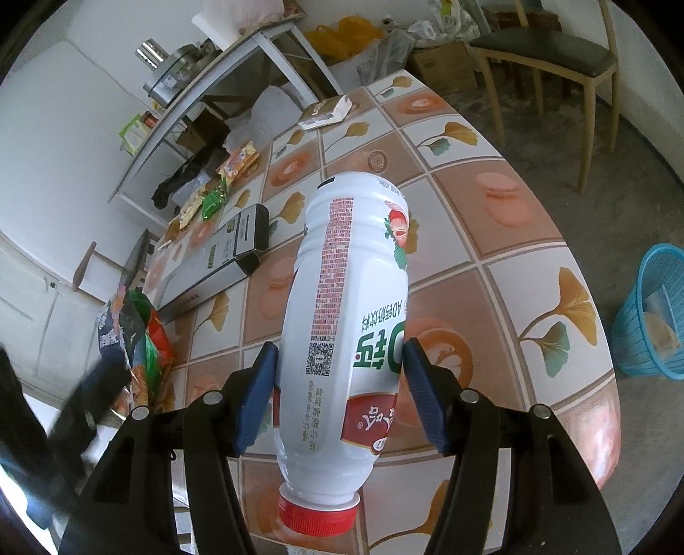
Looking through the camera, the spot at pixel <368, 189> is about 135mm away.
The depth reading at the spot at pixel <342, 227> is 125mm.
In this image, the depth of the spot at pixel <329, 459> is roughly 91mm.
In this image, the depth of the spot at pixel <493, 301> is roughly 130mm.
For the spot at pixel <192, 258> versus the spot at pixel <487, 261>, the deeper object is the spot at pixel <192, 258>.
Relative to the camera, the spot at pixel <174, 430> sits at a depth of 64mm.
